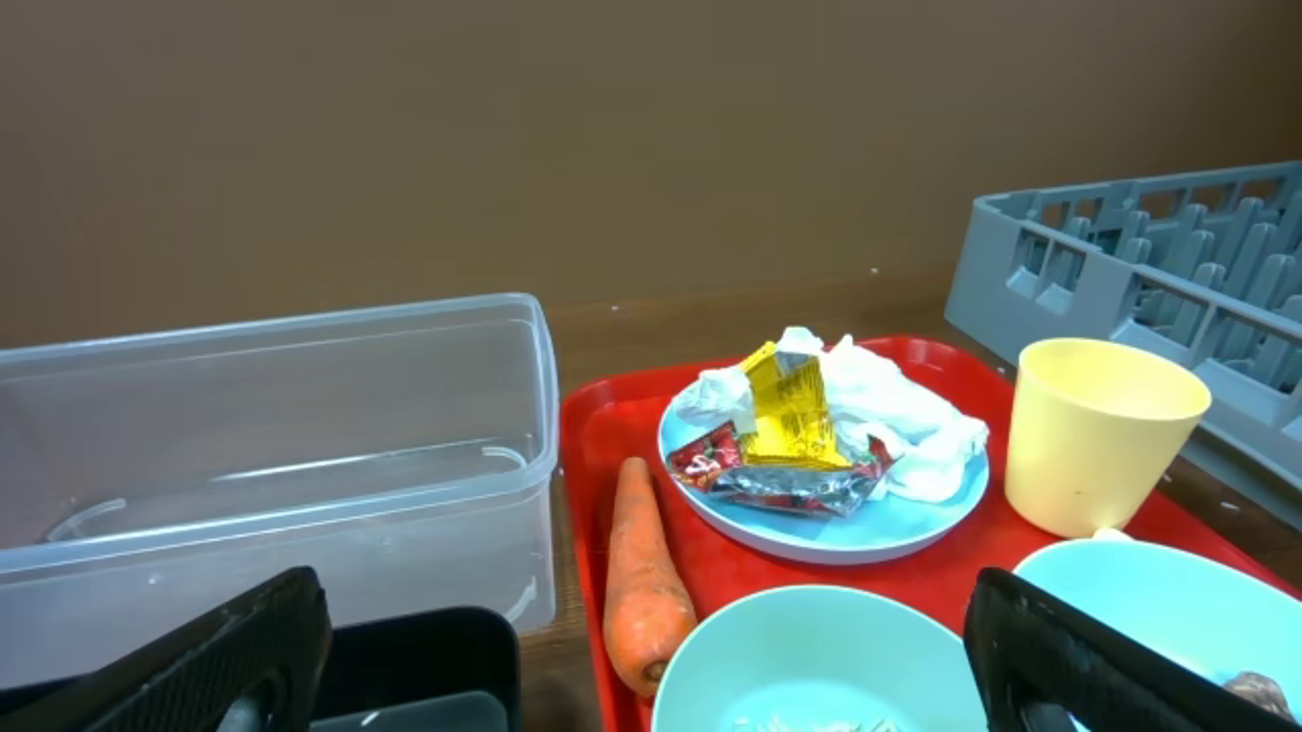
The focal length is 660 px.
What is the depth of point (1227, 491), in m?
0.360
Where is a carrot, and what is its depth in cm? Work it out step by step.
Location: (645, 570)
Opposite edges: (607, 576), (683, 580)
Span in pixels = √((683 − 607)² + (580 − 576)²) = 76 px
Real span ≈ 3.3 cm
Depth = focal length × real span / span in pixels = 660 × 3.3 / 76 = 28.7 cm
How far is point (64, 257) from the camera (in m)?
0.502
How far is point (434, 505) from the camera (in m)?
0.237
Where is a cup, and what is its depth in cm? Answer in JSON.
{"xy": [1099, 432], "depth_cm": 29.1}
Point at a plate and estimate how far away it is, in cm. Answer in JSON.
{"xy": [839, 537], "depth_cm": 32.7}
